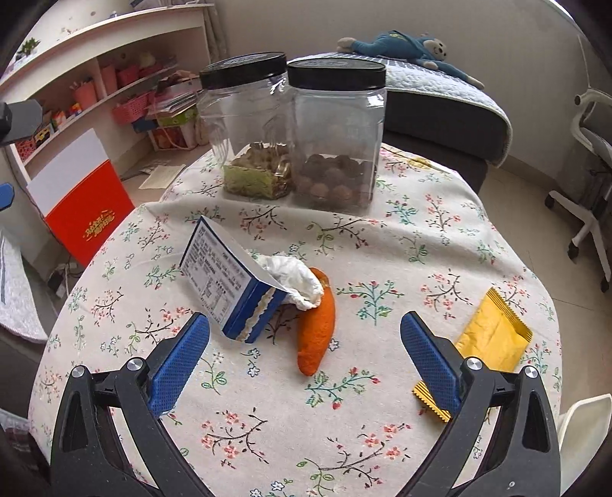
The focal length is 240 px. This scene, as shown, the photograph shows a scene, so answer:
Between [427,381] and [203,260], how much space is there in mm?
178

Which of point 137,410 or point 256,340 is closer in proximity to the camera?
point 137,410

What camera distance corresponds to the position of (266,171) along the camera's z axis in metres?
0.249

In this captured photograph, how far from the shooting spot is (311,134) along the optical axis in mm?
199

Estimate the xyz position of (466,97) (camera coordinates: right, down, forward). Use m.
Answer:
(0.307, -0.293, 0.303)

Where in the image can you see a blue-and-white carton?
(233, 283)

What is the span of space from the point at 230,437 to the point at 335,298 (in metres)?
0.142

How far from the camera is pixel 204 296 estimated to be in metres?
0.179

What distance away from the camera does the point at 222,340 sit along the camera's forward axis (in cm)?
17.3

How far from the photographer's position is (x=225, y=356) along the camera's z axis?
0.542 ft

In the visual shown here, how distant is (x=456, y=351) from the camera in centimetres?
7.1

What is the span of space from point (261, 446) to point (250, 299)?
0.361ft

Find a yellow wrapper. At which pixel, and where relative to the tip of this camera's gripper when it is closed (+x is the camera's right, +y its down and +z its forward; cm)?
(493, 337), offset (15.5, 3.6, 1.0)

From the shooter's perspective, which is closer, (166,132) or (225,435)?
(225,435)

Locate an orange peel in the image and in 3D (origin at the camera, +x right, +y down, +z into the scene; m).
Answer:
(318, 329), at (0.008, 0.055, 0.159)

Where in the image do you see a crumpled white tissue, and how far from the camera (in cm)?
(295,277), 17.0 cm

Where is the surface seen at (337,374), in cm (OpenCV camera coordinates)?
(2.3, 9.1, 15.5)

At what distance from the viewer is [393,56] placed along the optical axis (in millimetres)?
510

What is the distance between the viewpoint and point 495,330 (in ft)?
0.474

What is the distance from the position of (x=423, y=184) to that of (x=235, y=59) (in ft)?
0.896

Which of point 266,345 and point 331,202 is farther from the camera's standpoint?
point 331,202
